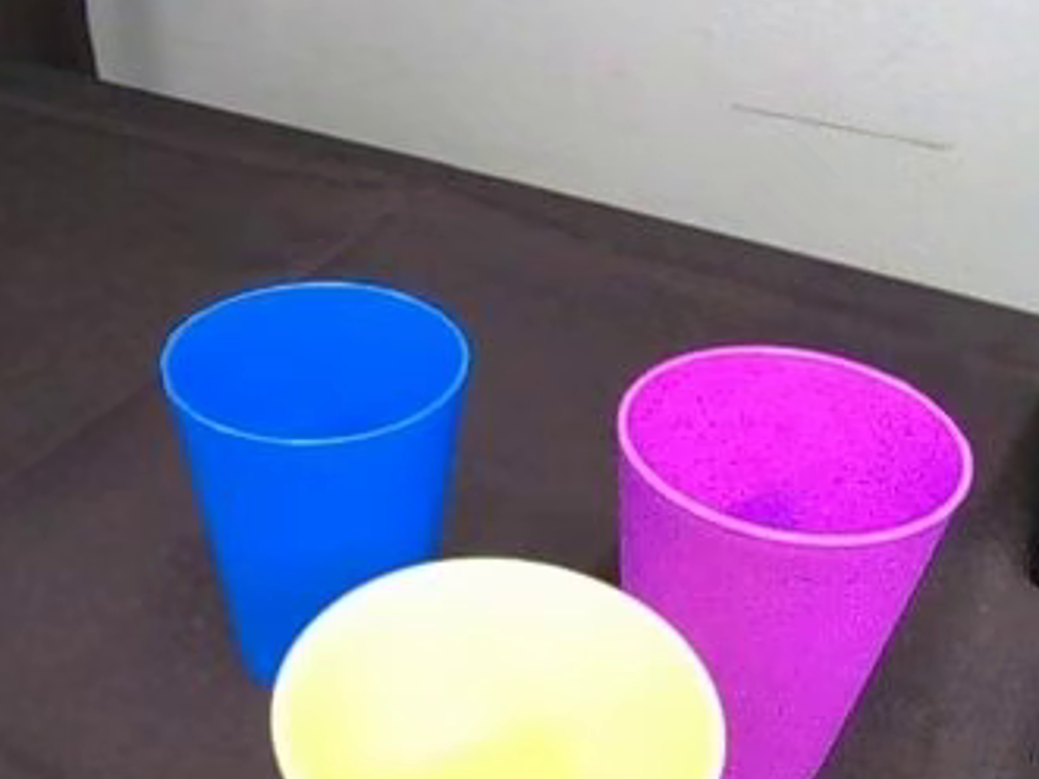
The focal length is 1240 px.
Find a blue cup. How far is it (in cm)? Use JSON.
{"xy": [318, 387], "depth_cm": 29.5}
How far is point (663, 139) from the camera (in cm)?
75.3
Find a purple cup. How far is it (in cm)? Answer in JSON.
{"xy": [792, 475], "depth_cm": 26.5}
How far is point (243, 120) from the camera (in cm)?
58.3
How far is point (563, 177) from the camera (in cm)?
81.1
